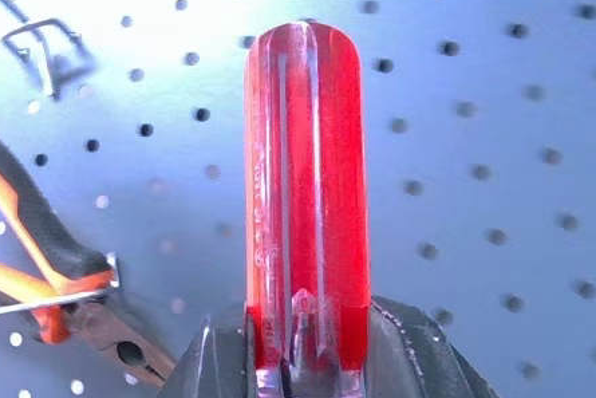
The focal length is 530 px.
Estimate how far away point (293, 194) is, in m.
0.10
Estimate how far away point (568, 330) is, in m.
0.18
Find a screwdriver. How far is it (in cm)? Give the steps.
Position in the image: (307, 220)
Edge pixels: (246, 303), (370, 300)
Apparent size = √((370 - 246)² + (303 - 300)²) = 124 px
Physical size ≈ 2.3 cm
Depth = focal length · physical size / apparent size = 530 · 2.3 / 124 = 9.8 cm
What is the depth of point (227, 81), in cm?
20.8
